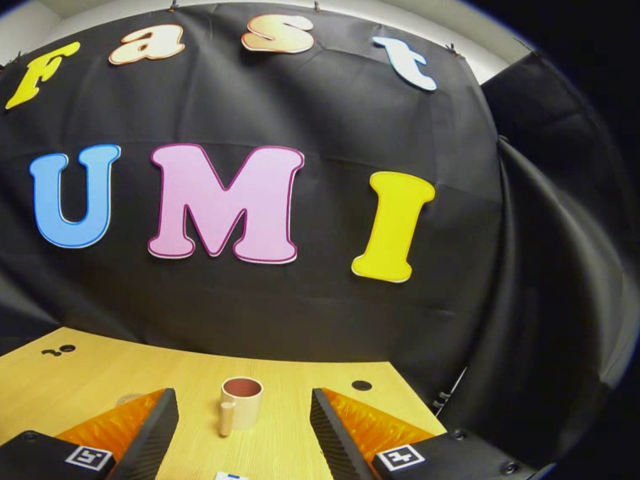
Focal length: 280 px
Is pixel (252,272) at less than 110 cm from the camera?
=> Yes.
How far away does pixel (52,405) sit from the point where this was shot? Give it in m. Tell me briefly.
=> The distance between the lens and pixel (52,405) is 0.234 m.
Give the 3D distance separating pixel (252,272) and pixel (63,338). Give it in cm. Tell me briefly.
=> The Euclidean distance from pixel (252,272) to pixel (63,338) measures 69.0 cm.
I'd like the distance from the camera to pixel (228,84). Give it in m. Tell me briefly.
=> Pixel (228,84) is at a depth of 0.554 m.
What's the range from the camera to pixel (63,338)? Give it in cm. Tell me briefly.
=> The distance from the camera to pixel (63,338) is 51.5 cm.
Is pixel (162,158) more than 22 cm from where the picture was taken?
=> Yes.
